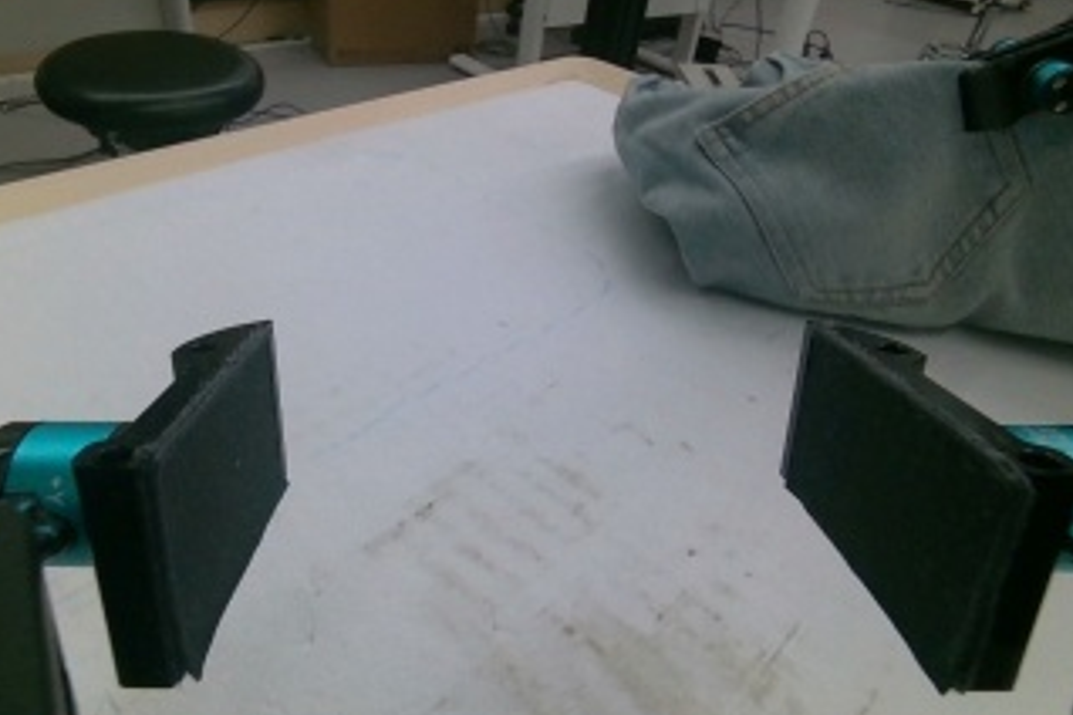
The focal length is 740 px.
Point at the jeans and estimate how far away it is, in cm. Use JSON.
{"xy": [905, 204], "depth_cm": 29.6}
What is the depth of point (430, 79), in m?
2.44
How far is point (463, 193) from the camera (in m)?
0.39
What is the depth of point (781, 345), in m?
0.30
